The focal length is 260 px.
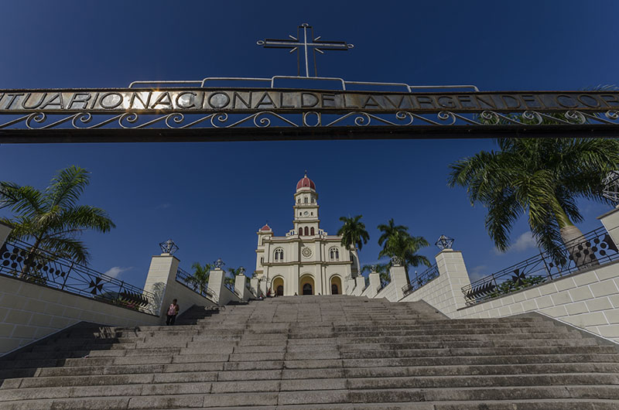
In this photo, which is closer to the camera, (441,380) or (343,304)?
(441,380)

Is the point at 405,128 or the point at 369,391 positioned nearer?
the point at 405,128

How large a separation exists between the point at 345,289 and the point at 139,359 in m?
27.6

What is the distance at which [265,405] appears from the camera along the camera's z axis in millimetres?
3600

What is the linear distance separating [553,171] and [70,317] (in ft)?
49.7

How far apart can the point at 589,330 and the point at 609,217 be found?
7.85 ft

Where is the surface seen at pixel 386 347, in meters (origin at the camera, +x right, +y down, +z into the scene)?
(1.56, 2.89, 5.33)

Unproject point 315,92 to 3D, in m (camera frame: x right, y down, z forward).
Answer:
(0.07, -1.28, 2.99)

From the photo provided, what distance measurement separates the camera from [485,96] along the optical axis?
3.00 meters

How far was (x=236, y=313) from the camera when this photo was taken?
10781 mm

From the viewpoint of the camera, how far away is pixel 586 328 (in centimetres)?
558

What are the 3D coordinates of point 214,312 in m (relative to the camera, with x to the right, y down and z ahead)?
(-4.03, 4.59, 11.21)

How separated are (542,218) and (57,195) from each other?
53.0ft

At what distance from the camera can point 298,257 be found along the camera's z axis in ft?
122

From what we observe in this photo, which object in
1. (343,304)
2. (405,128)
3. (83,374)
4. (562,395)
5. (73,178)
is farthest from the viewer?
(343,304)

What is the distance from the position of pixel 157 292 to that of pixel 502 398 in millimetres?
10040

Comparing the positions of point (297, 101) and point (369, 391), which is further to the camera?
point (369, 391)

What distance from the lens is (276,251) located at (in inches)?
1519

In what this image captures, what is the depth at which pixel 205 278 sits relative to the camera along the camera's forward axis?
81.7 ft

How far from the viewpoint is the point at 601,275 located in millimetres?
5461

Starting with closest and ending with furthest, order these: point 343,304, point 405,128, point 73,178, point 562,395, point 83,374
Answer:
1. point 405,128
2. point 562,395
3. point 83,374
4. point 73,178
5. point 343,304

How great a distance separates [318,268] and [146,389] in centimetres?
3338

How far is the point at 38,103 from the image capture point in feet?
9.00
